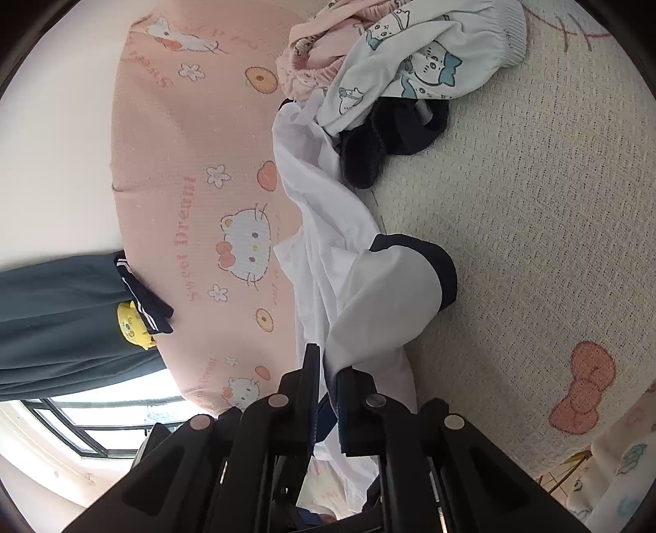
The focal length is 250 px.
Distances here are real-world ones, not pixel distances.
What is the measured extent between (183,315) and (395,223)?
0.685m

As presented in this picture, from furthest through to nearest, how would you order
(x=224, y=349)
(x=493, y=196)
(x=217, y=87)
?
1. (x=224, y=349)
2. (x=217, y=87)
3. (x=493, y=196)

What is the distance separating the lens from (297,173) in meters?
0.232

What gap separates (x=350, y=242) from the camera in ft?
0.786

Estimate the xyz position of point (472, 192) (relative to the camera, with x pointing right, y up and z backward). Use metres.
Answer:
(0.086, 0.053, -0.124)

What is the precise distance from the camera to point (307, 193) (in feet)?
0.787

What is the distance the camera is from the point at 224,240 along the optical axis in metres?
0.565

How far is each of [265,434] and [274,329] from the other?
61.1 centimetres

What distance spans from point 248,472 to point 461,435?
0.062 m

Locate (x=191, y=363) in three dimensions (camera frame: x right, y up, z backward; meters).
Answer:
(-0.489, -0.292, -0.785)

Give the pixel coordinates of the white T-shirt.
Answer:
(381, 304)

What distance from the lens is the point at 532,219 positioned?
9.1 centimetres

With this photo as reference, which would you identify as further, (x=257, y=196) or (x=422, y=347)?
(x=257, y=196)

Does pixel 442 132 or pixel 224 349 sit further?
pixel 224 349

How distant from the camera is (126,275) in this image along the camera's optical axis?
1.788 feet

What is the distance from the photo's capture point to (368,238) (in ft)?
0.719

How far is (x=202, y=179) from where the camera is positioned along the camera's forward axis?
485mm

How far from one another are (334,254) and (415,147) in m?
0.127
